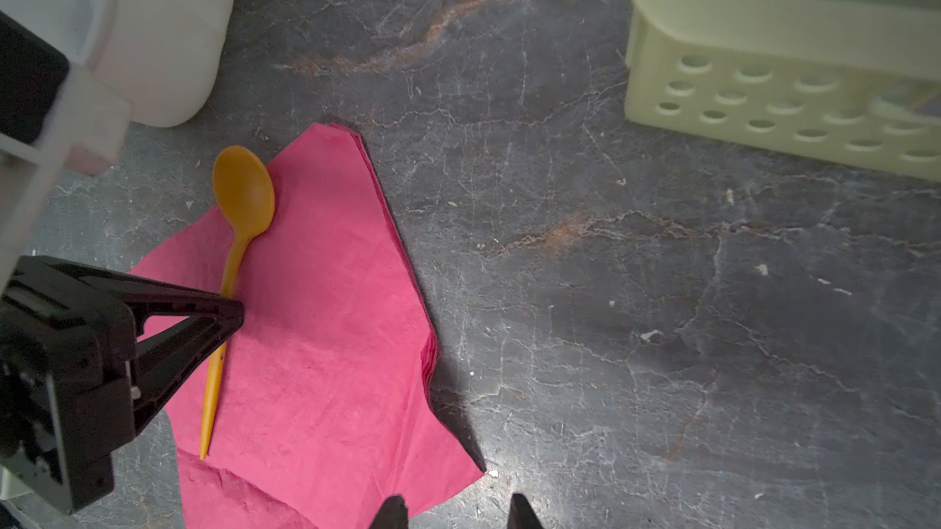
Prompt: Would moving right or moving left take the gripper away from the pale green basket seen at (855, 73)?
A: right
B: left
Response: B

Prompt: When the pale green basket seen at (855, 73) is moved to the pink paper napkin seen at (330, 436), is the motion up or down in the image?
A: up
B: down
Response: B

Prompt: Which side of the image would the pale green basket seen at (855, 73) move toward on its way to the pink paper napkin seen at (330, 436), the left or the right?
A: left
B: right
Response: A

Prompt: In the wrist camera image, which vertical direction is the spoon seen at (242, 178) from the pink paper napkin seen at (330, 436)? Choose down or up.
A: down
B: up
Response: B

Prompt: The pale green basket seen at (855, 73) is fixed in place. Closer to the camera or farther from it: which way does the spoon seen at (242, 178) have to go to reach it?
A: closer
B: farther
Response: A

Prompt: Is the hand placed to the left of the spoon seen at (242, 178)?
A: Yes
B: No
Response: B

